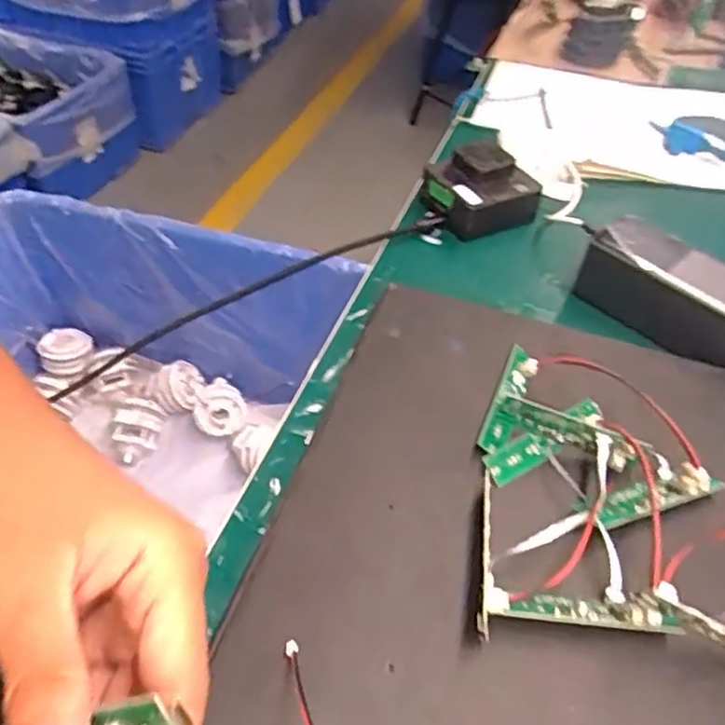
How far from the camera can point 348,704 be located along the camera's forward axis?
284 millimetres

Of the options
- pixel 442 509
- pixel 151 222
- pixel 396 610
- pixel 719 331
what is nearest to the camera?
pixel 396 610

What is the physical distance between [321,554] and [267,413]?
0.665 m

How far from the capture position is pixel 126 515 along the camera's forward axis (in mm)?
207

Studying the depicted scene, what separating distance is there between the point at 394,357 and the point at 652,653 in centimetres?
21.3

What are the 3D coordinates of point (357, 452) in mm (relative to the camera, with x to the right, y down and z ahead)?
(-3, 50, 371)

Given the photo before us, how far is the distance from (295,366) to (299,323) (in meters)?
0.068

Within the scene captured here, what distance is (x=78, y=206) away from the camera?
0.854 metres

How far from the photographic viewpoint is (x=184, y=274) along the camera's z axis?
86.6 centimetres

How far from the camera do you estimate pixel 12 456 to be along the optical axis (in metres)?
0.224

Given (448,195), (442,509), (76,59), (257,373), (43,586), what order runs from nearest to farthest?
(43,586) < (442,509) < (448,195) < (257,373) < (76,59)

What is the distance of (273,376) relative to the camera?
92.0 cm

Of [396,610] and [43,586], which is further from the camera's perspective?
[396,610]

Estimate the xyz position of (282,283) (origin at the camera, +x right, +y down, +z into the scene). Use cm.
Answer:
(-10.0, -9.8, 84.0)

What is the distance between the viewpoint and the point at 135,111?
188.2 cm

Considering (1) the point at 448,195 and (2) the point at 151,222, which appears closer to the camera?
(1) the point at 448,195

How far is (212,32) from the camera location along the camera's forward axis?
1.934 metres

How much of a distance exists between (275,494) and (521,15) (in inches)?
25.72

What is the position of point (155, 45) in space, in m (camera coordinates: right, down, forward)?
(-0.530, -0.810, 1.716)

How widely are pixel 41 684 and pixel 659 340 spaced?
0.411 metres

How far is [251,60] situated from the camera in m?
2.207

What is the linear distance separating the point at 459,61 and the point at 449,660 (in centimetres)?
174.0
